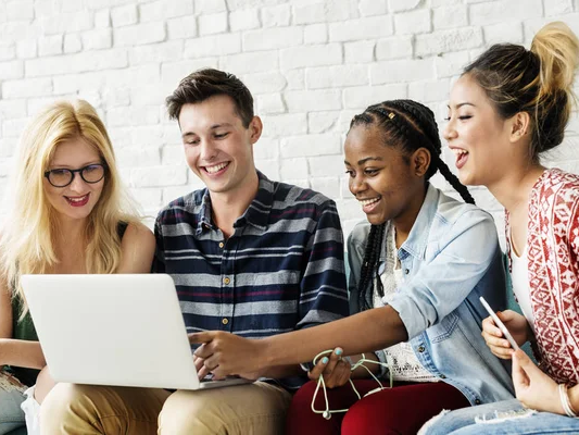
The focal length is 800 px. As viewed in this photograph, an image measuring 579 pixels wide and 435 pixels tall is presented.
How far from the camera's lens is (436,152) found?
6.51 ft

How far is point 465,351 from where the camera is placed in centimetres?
178

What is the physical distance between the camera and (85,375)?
5.43 feet

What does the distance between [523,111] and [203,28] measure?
1633 millimetres

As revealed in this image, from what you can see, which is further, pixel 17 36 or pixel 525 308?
pixel 17 36

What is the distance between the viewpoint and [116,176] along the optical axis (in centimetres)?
221

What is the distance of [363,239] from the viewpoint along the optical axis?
206cm

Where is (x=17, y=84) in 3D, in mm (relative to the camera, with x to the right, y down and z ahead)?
(-1089, -534, 3232)

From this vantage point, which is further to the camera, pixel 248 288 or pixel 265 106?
pixel 265 106

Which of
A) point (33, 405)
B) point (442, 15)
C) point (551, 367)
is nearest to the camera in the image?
point (551, 367)

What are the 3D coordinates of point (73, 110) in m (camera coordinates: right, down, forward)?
(-0.59, -0.29, 2.18)

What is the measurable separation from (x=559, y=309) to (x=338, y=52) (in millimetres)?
1599

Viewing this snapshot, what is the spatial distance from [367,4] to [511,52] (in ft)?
3.89

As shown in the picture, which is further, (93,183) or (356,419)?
(93,183)

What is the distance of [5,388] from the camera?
2.09 metres

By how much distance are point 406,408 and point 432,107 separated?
4.44 feet

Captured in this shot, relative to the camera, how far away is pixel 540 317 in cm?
155

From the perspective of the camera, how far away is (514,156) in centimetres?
168

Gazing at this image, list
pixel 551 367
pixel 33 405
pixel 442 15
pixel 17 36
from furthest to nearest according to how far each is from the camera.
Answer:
pixel 17 36 > pixel 442 15 > pixel 33 405 > pixel 551 367

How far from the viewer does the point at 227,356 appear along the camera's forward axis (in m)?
1.60

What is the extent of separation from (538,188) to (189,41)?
182 centimetres

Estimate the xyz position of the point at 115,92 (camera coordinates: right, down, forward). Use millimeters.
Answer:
(-672, -481, 3109)

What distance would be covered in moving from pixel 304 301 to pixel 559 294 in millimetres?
637
